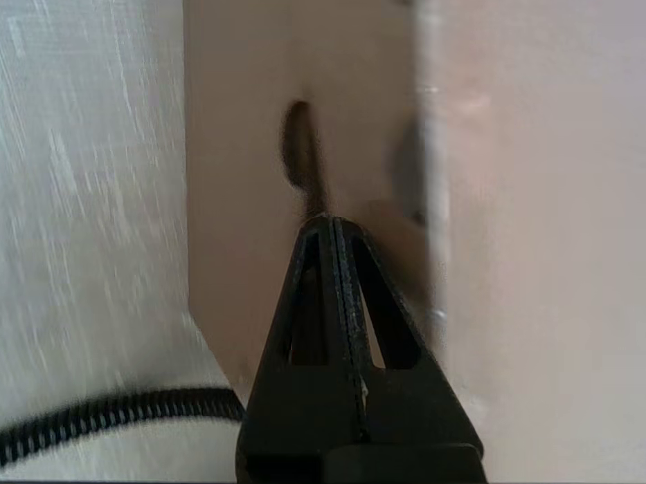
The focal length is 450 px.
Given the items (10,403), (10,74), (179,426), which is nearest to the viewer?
(10,74)

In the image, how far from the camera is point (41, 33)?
0.675 feet

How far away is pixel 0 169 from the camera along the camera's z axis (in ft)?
0.71

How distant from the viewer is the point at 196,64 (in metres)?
0.22

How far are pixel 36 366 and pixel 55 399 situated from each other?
1.25 inches

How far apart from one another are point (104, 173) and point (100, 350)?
0.12 m

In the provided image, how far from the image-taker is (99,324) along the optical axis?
28.3cm

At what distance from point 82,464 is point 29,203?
0.22 meters

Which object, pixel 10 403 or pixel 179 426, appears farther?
pixel 179 426

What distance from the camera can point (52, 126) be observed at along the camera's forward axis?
0.735ft

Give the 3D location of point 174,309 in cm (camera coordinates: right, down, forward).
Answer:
(-10.6, 4.8, 31.2)

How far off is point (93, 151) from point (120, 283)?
0.09 meters

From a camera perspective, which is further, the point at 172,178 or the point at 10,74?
the point at 172,178

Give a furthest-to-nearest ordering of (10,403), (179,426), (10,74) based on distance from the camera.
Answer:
(179,426) > (10,403) > (10,74)

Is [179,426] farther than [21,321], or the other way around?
[179,426]

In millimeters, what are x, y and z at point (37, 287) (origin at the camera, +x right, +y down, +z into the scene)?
(-168, 27, 251)

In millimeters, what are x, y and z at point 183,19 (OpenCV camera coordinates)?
(-77, -122, 242)

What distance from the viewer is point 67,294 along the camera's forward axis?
26.3 cm

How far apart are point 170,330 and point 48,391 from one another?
87 mm

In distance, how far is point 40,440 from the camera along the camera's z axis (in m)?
0.27

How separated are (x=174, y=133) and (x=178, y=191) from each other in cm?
3.7

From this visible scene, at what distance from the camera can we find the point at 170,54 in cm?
24.4

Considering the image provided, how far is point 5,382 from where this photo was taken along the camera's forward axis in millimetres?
262
